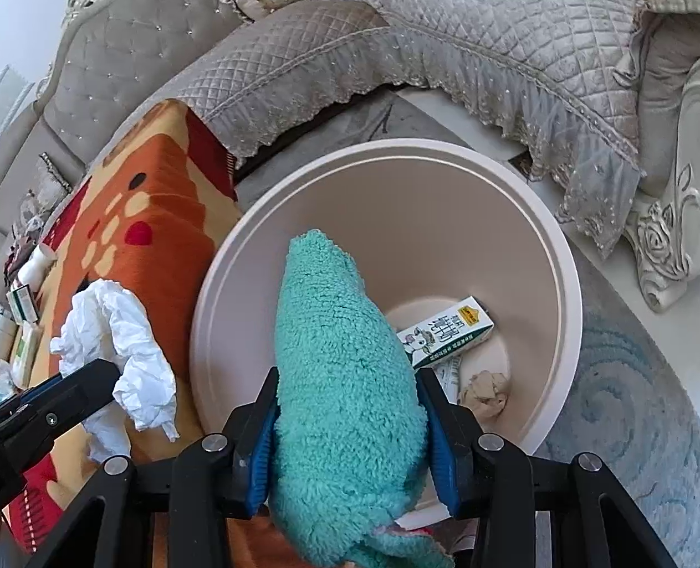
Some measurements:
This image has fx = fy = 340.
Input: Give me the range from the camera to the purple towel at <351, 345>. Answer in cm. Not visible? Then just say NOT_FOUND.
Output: NOT_FOUND
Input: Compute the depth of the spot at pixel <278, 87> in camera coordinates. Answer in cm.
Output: 89.6 centimeters
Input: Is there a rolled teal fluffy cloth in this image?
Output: yes
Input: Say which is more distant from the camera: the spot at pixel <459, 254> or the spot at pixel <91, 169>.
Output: the spot at pixel <91, 169>
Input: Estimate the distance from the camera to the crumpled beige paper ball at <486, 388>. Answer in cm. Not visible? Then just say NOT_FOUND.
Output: 33.8 centimeters
